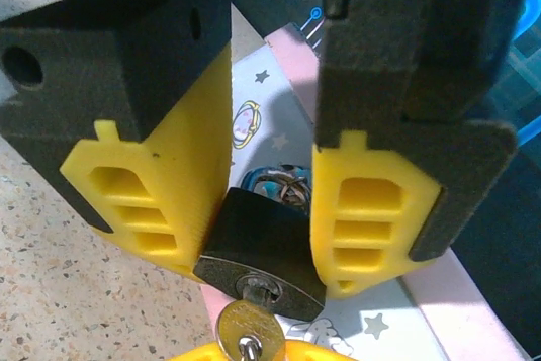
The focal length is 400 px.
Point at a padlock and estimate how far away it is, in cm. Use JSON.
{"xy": [261, 245], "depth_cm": 9.5}
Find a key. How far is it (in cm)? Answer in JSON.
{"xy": [251, 336], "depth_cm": 8.5}
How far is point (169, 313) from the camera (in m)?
0.186
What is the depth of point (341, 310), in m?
0.113
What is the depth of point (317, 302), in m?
0.092
